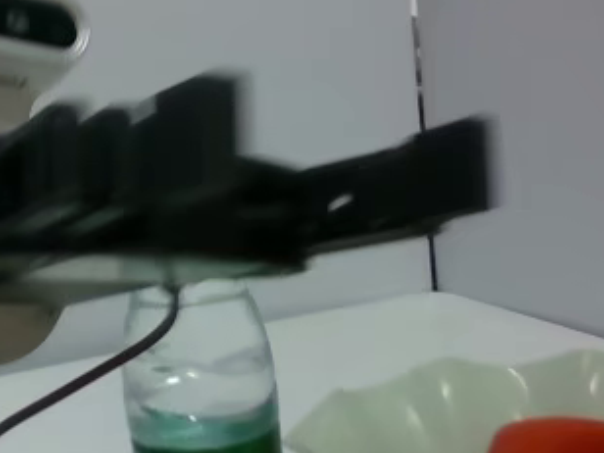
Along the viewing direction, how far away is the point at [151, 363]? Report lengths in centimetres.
Approx. 44.0 cm
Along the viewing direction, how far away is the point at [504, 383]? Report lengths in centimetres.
Approx. 59.3 cm
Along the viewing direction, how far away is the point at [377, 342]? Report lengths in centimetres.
Approx. 87.0 cm
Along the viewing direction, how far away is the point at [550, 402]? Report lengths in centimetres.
Approx. 58.8 cm
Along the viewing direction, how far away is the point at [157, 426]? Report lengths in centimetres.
Approx. 43.9 cm
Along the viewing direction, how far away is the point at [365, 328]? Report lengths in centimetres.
Approx. 91.0 cm
